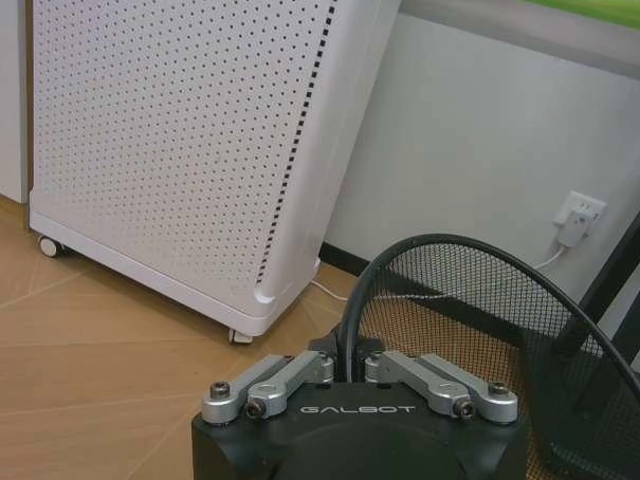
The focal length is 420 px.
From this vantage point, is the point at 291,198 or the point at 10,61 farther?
the point at 10,61

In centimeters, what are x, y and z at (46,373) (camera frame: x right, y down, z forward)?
(-42.7, 20.9, 64.2)

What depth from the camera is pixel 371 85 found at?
82.2cm

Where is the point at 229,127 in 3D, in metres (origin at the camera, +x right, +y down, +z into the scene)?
(-0.143, -0.177, 0.660)

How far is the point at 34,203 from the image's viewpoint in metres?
0.86

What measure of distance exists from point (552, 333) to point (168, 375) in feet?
3.12

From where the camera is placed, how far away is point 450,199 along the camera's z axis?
1092 mm

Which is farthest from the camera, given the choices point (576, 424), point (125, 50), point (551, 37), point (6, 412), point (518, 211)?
point (518, 211)

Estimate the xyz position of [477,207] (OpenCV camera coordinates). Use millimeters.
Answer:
(406, -83, 1073)

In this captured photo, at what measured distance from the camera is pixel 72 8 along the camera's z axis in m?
0.69

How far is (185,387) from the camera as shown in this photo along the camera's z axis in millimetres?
696

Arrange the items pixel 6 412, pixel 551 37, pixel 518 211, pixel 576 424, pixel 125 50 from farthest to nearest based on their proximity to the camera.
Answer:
pixel 518 211 → pixel 551 37 → pixel 576 424 → pixel 125 50 → pixel 6 412

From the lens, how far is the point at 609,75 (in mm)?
898

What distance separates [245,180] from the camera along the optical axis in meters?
0.68

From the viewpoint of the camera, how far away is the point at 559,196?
1.00 m

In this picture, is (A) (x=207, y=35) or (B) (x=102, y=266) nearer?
(A) (x=207, y=35)

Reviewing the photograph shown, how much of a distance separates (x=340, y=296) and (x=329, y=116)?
1.912 feet

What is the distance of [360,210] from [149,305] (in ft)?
2.00

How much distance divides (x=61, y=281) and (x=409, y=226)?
0.84 meters

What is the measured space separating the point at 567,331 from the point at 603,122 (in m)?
0.48

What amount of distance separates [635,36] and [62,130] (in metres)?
1.16

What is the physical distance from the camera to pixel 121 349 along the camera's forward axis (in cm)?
73.0

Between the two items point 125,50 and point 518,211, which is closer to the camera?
point 125,50
